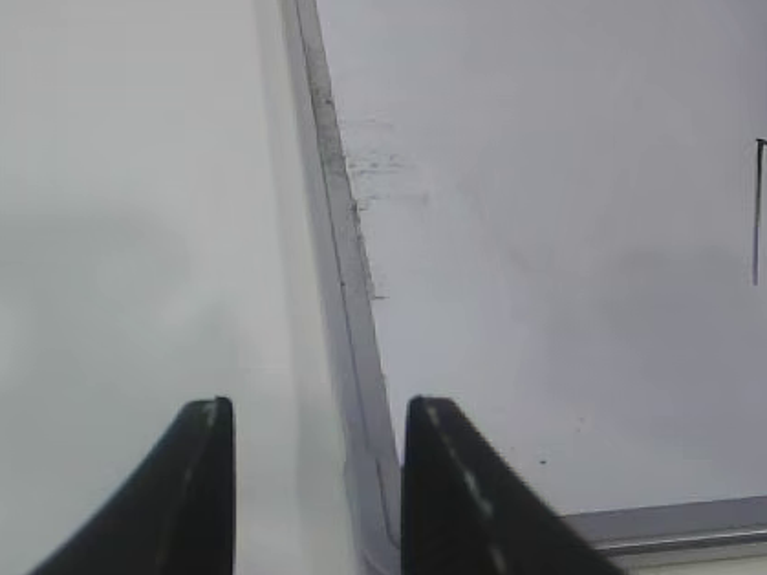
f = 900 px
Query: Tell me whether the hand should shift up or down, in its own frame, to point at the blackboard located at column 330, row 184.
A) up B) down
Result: B
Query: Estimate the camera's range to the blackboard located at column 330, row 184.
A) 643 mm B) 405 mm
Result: B
